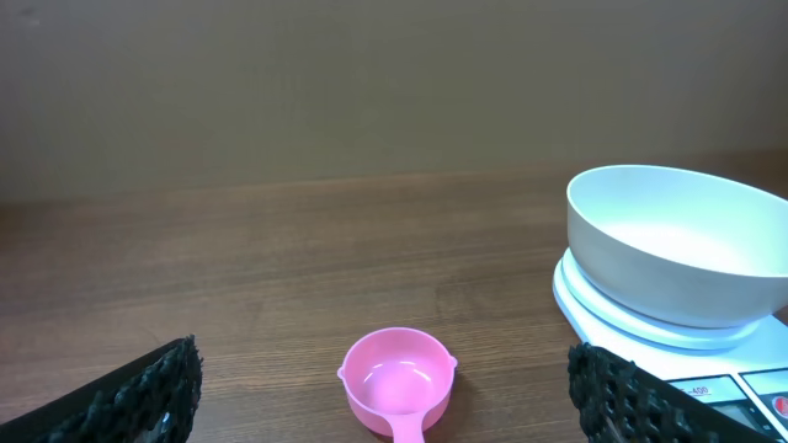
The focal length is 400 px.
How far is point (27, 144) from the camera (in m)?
0.542
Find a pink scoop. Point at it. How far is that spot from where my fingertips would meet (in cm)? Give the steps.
Where the fingertips would meet: at (390, 363), depth: about 9.5 cm
Pink scoop: at (395, 373), depth: about 28.9 cm
Ahead = object depth - fingertip depth = 28.9 - 9.5 = 19.4 cm
Right of the fingertips: about 0.2 cm
Down from the fingertips: about 7.6 cm
Straight-line distance = sqrt(ahead^2 + right^2 + down^2) = sqrt(19.4^2 + 0.2^2 + 7.6^2) = 20.8 cm
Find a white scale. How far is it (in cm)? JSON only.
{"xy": [723, 363], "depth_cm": 27.0}
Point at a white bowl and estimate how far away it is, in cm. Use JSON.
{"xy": [680, 231], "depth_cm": 35.6}
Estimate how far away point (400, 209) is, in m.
0.524
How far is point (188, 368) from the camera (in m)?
0.091
